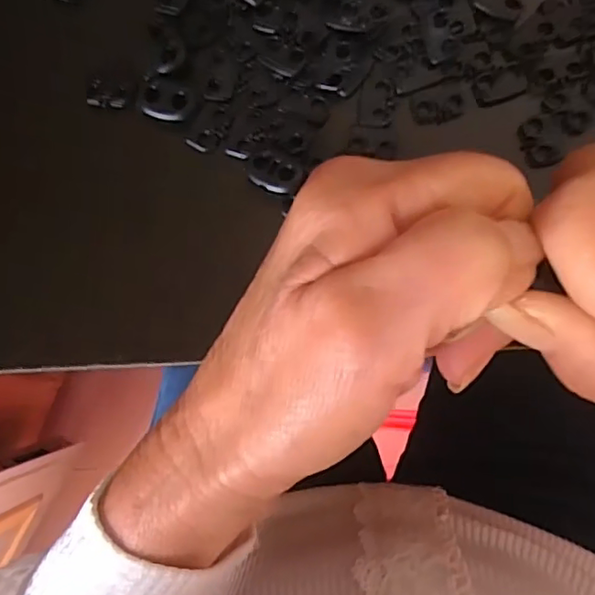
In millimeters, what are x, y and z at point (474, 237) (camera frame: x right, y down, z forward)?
(35, -12, 117)

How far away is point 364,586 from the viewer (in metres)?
0.26

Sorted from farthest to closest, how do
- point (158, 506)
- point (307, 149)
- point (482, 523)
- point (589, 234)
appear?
point (482, 523) > point (307, 149) > point (158, 506) > point (589, 234)

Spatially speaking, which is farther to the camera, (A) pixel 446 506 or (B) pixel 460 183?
(A) pixel 446 506

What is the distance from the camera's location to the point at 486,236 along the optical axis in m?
0.12

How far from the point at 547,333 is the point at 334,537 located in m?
0.20

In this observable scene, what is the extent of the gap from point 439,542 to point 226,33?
24.8 cm

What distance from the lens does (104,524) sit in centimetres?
15.7

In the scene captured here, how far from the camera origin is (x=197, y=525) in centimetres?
15.3

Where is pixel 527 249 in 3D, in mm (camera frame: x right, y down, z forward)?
(52, -11, 132)

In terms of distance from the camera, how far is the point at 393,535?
29.2cm

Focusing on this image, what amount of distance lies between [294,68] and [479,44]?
0.07 meters

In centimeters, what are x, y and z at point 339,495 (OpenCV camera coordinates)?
(2.4, 11.3, 33.4)

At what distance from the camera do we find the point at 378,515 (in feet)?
1.02

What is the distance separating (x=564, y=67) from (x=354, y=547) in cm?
23.0

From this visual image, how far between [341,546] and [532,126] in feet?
0.69

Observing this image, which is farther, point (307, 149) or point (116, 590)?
point (307, 149)

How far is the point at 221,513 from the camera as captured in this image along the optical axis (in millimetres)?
152

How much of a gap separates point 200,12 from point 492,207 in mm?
140

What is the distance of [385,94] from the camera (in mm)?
215

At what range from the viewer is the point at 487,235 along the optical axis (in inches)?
4.62

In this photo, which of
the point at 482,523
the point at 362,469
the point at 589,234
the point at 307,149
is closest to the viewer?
the point at 589,234

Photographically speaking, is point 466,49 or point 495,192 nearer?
point 495,192
